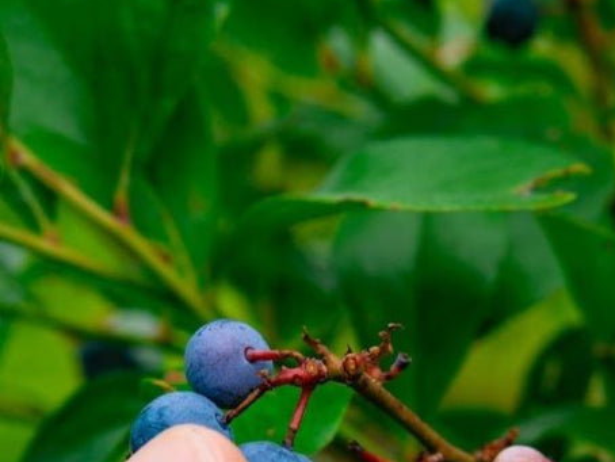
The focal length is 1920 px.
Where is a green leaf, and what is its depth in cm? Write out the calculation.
Position in the image: (431, 179)
Edge pixels: (244, 217), (580, 165)
Apparent span = √((580 - 244)² + (217 - 165)²) = 340 px
True span ≈ 4.8 cm
Distance from the camera = focal length × true span / apparent span = 1920 × 4.8 / 340 = 27.1 cm
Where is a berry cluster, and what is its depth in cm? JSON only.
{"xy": [228, 390], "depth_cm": 22.6}
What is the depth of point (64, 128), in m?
0.289
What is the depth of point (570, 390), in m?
0.334
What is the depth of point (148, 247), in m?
0.291
